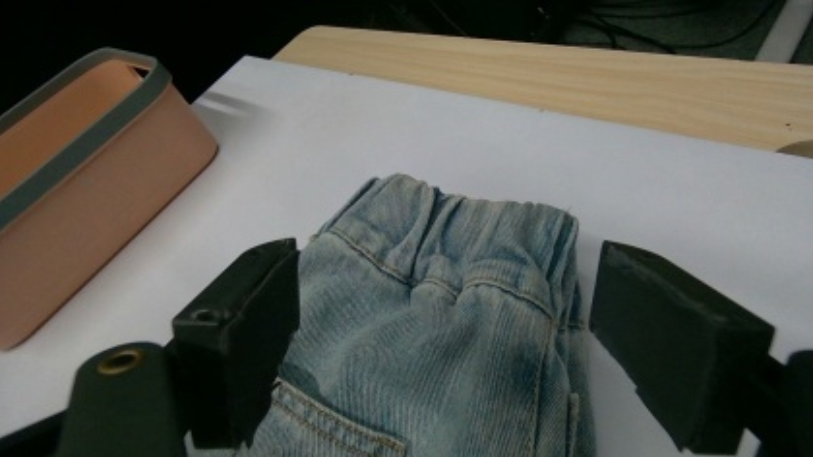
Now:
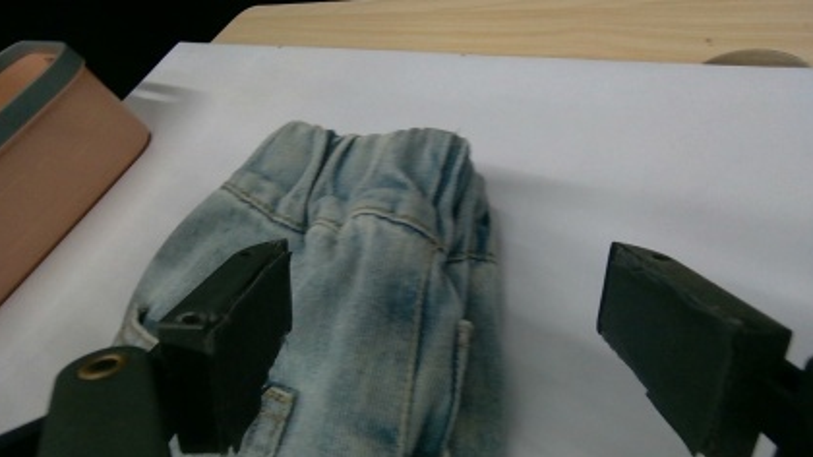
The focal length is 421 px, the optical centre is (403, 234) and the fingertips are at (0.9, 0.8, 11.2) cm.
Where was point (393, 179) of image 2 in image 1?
[513, 253]
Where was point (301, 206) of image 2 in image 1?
[409, 260]
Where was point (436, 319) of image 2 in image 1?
[552, 391]
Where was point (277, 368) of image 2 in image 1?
[388, 417]
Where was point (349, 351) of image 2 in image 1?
[478, 417]
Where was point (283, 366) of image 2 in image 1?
[394, 415]
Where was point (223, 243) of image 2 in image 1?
[330, 285]
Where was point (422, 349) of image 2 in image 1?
[541, 420]
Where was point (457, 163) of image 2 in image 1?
[568, 241]
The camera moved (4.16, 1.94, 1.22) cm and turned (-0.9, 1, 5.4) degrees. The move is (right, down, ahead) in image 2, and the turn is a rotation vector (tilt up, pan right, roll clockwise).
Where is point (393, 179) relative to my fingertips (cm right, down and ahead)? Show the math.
Same point in image 1: (513, 253)
Lens distortion: small
Without the rotation = (513, 253) rotated by (0.9, -1, -5.4) degrees = (506, 236)
Disparity in x = 506 - 393 = 113 px
Pixels from centre = 506 - 403 = 103 px
Depth = (focal length * move right - pixels from centre * move ahead) / disparity = (421 * 4.16 - 103 * 1.22) / 113 = (1751.36 - 125.66) / 113 = 1625.7 / 113 = 14.4 cm
Right of the camera = (x - centre x) * depth / focal length = (393 - 403) * 14.4 / 421 = -0.3 cm
Down from the camera = (y - centre y) * depth / focal length = (179 - 234) * 14.4 / 421 = -1.9 cm
From the fingertips = (right, down, depth) - fingertips = (-0.3, -1.9, 14.4) - (0.9, 0.8, 11.2) = (-1.2, -2.7, 3.2) cm
Between the fingers? no
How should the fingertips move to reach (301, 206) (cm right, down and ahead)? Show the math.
Same point in image 1: (409, 260)
Lens distortion: small
Without the rotation = (409, 260) rotated by (0.9, -1, -5.4) degrees = (404, 253)
Disparity in x = 404 - 301 = 103 px
Pixels from centre = 404 - 403 = 1 px
Depth = (focal length * move right - pixels from centre * move ahead) / disparity = (421 * 4.16 - 1 * 1.22) / 103 = (1751.36 - 1.22) / 103 = 1750.14 / 103 = 17.0 cm
Right of the camera = (x - centre x) * depth / focal length = (301 - 403) * 17.0 / 421 = -4.1 cm
Down from the camera = (y - centre y) * depth / focal length = (206 - 234) * 17.0 / 421 = -1.1 cm
From the fingertips = (right, down, depth) - fingertips = (-4.1, -1.1, 17.0) - (0.9, 0.8, 11.2) = (-5.0, -1.9, 5.8) cm
Between the fingers? no
